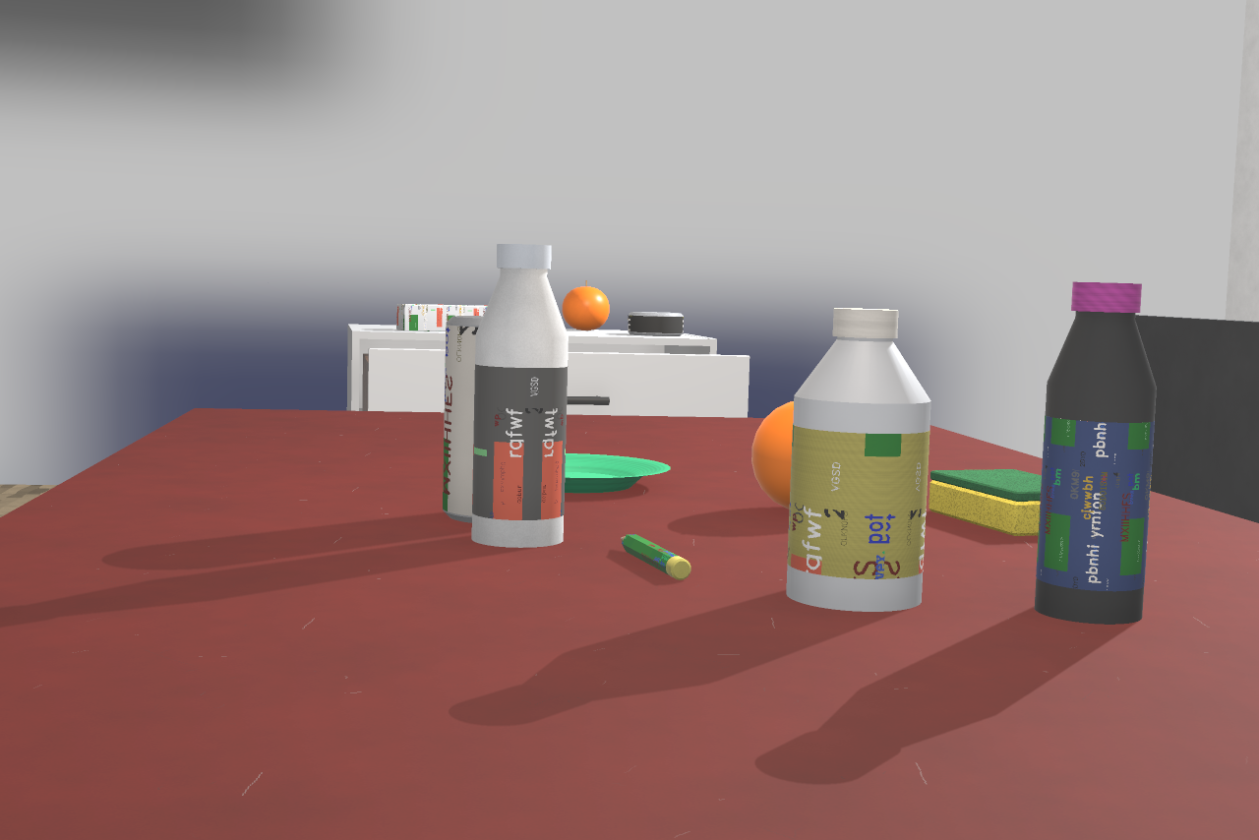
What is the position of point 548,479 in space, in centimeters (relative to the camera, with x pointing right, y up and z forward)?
(-4.4, -3.3, 81.5)

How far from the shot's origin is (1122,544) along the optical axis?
0.663m

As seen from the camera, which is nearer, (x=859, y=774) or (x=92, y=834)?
(x=92, y=834)

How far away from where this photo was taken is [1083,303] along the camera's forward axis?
66.8 cm

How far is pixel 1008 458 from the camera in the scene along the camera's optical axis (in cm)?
131.6

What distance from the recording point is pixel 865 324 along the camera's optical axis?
682 millimetres

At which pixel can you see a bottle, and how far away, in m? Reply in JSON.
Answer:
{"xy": [520, 406], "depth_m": 0.805}

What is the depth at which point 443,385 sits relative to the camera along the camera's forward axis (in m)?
1.906

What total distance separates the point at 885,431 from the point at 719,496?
368 millimetres

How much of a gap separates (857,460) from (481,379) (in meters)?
0.236

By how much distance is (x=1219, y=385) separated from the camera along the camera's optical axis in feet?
4.755

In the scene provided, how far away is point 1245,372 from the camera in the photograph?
1403 mm

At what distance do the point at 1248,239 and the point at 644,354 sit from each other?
15.019 ft

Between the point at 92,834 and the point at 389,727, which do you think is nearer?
the point at 92,834

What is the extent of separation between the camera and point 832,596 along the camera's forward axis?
68.0 centimetres

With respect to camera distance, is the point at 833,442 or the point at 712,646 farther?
the point at 833,442

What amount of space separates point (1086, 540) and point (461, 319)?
0.390 m

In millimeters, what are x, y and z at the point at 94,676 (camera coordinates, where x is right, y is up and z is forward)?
(-191, -92, 533)
